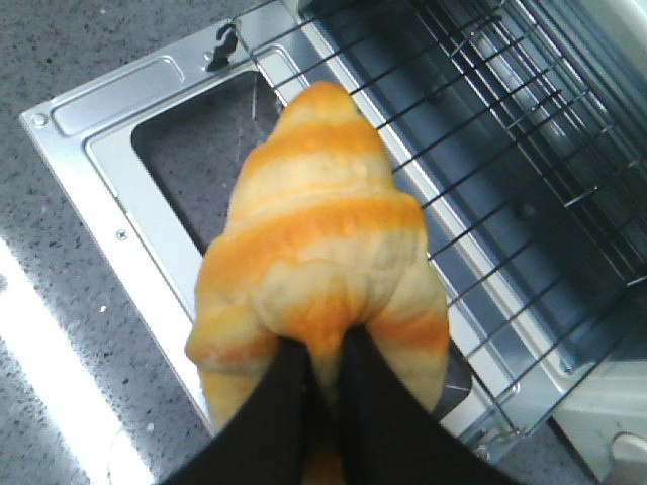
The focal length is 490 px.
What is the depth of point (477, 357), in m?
0.275
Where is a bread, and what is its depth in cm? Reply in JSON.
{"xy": [317, 255], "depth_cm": 10.8}
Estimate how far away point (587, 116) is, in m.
0.337
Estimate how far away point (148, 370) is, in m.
0.265
